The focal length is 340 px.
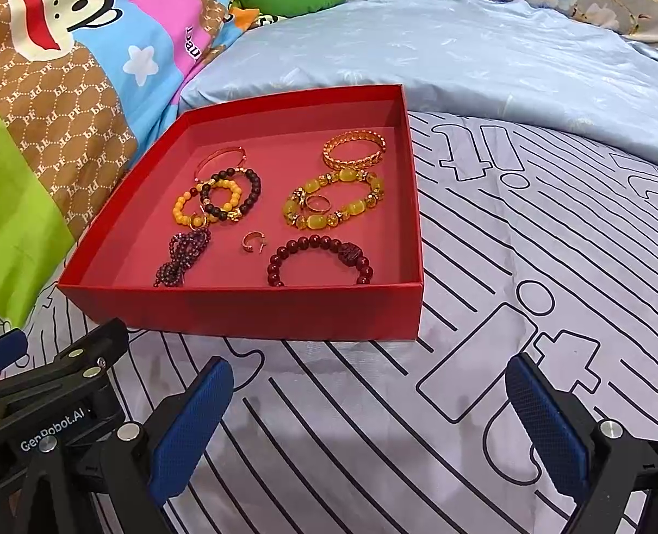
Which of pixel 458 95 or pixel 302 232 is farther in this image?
pixel 458 95

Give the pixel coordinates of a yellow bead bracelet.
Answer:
[335, 197]

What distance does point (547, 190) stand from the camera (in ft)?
0.761

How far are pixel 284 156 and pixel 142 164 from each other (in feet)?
0.461

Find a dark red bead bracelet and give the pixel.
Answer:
(321, 257)

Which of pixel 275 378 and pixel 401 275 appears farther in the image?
pixel 401 275

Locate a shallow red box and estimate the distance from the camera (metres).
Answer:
[259, 314], 0.166 metres

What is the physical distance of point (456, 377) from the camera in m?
0.157

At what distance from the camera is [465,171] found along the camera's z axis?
262mm

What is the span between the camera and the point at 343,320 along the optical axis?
16.2cm

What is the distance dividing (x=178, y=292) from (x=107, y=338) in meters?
0.044

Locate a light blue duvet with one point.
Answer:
[531,58]

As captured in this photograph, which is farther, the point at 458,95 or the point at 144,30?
the point at 144,30

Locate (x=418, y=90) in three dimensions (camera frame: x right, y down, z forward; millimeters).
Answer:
(94, -196, 327)

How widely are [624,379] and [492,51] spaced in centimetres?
48.8

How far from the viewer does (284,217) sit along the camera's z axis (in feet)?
0.832

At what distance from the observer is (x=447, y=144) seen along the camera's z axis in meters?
0.291

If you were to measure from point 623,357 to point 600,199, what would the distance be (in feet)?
0.508

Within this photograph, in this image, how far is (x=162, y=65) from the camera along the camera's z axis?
0.385 meters

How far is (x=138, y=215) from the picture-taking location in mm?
274

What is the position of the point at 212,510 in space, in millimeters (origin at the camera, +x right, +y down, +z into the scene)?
(-63, 123, 131)
